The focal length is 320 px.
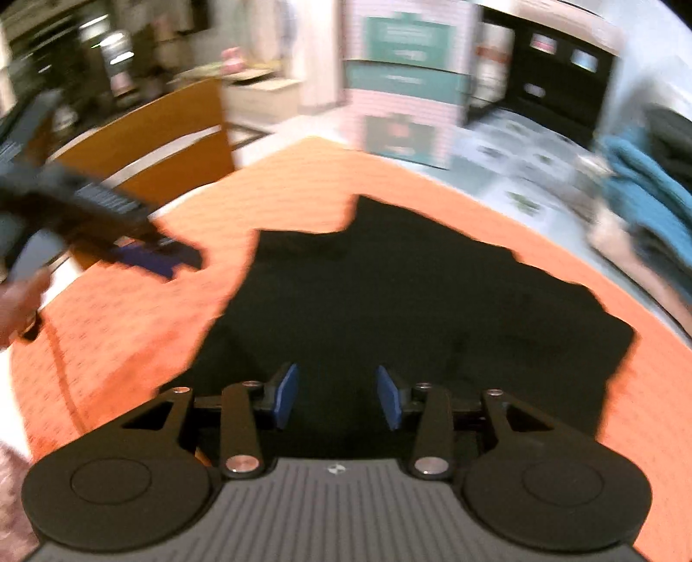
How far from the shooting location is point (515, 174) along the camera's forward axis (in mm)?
439

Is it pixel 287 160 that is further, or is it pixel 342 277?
pixel 287 160

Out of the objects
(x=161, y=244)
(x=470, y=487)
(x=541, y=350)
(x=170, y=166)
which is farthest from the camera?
(x=170, y=166)

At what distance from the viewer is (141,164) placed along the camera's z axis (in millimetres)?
494

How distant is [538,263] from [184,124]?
2.033ft

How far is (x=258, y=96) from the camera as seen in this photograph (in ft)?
7.512

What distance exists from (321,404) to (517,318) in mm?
181

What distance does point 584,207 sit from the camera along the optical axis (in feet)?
1.284

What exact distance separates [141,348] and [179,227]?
0.569 feet

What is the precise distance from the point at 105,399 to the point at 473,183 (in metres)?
0.517

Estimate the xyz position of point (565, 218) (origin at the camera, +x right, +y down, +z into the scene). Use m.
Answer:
(0.325, -0.108, 0.370)

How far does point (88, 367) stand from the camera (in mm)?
245

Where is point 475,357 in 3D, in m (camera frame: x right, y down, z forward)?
(0.107, 0.049, 0.232)

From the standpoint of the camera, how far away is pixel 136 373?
9.64 inches

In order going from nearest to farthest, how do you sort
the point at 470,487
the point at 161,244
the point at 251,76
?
1. the point at 470,487
2. the point at 161,244
3. the point at 251,76

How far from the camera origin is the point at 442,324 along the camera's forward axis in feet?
0.824

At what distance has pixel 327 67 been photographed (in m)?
2.275

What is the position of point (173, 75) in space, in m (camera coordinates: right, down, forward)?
(-2.114, -2.794, 3.007)

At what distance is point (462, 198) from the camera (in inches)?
15.30

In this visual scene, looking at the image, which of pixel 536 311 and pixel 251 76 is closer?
pixel 536 311

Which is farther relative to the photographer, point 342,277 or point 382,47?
point 382,47

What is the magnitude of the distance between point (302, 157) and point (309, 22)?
2389 mm

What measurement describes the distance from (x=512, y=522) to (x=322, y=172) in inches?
17.54
